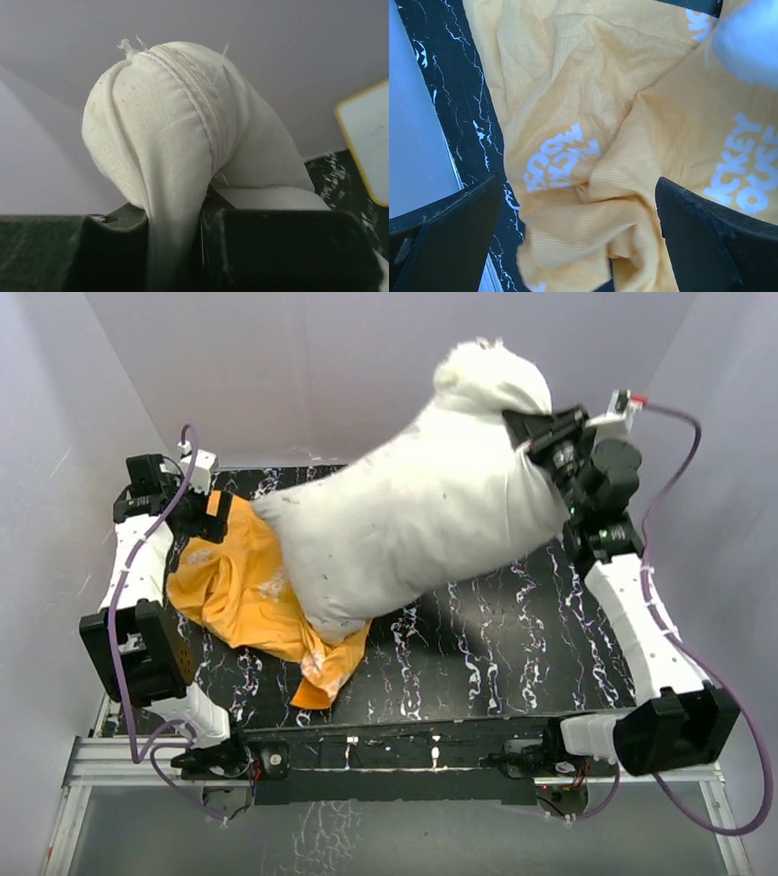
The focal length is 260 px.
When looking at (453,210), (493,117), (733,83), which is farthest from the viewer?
(493,117)

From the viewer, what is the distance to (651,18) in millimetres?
291

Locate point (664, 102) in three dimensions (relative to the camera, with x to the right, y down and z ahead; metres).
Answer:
(0.087, -0.047, 0.280)

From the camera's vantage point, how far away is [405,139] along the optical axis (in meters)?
0.31

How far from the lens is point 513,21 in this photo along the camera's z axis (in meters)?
0.29

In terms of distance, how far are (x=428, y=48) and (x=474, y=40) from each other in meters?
0.08

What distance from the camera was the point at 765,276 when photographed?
0.196 ft

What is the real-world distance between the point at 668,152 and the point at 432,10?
34.7cm

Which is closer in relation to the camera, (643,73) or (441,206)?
(441,206)

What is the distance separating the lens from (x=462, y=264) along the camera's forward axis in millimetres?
98

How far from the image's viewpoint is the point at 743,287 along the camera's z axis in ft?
0.22

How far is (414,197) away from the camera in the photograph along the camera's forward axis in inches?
11.88

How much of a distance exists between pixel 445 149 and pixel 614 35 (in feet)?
0.86

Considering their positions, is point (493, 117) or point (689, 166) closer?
point (689, 166)

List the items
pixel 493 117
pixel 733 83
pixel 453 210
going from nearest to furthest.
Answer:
pixel 453 210, pixel 733 83, pixel 493 117

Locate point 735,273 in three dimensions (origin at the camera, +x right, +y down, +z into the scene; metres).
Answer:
(0.042, 0.035, 0.070)

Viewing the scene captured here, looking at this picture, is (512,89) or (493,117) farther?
(493,117)

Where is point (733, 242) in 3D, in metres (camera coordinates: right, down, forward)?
(0.042, 0.027, 0.071)

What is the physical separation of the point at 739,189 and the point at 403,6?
472 mm

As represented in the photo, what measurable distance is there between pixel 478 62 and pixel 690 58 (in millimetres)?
255

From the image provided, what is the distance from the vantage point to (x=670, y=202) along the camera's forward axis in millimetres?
123

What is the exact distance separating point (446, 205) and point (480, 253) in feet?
0.11

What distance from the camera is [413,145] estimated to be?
1.047 feet
